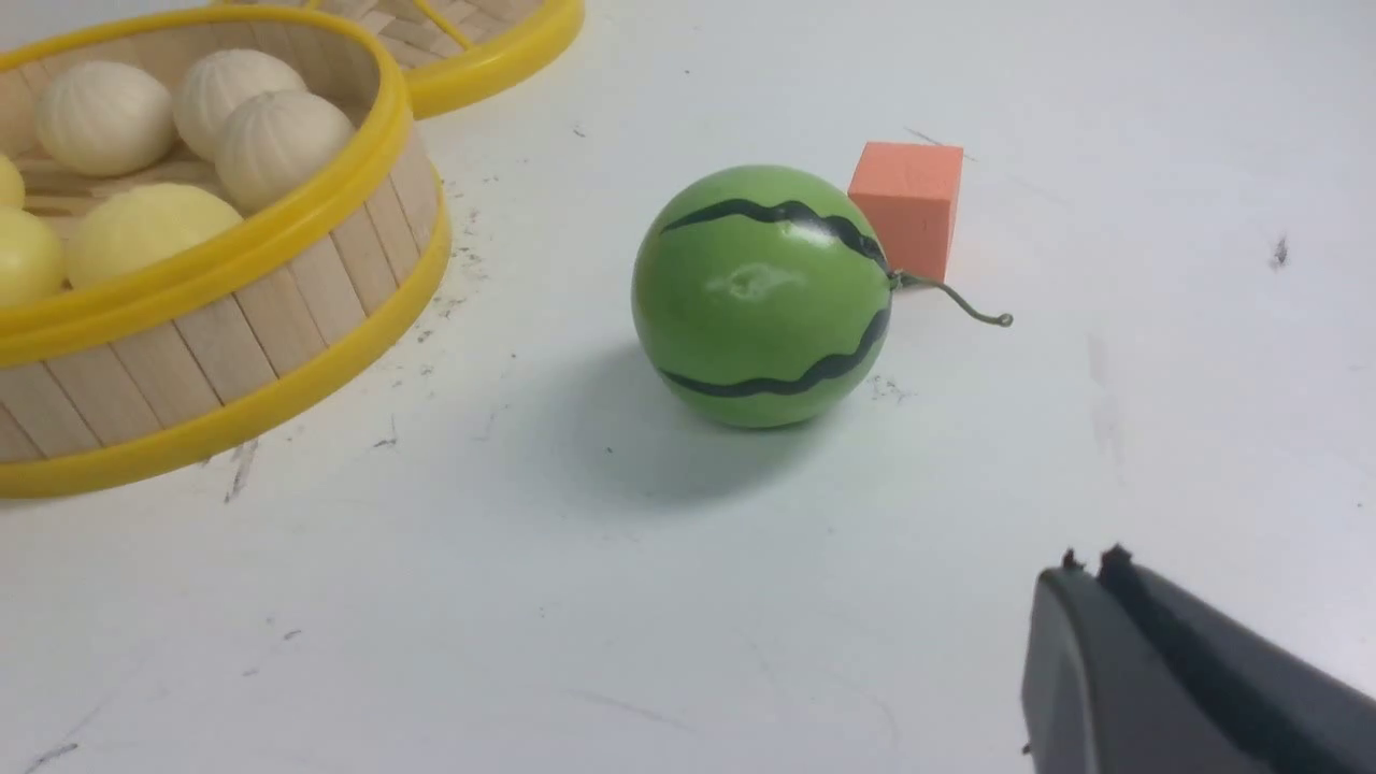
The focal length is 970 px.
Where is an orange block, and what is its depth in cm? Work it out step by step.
Position in the image: (905, 184)
Opposite edges: (894, 269), (909, 144)
Size in pixels = √((909 - 894)² + (269 - 144)²) = 126 px
Physical size ≈ 4.2 cm
Depth = focal length × physical size / size in pixels = 970 × 4.2 / 126 = 32.3 cm
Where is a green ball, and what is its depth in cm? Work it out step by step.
Position in the image: (761, 286)
Opposite edges: (687, 189), (837, 403)
Size in pixels = √((837 - 687)² + (403 - 189)²) = 261 px
Physical size ≈ 7.2 cm
Depth = focal length × physical size / size in pixels = 970 × 7.2 / 261 = 26.8 cm
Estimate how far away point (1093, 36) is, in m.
0.45
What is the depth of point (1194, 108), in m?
0.40
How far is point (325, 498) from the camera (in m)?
0.30
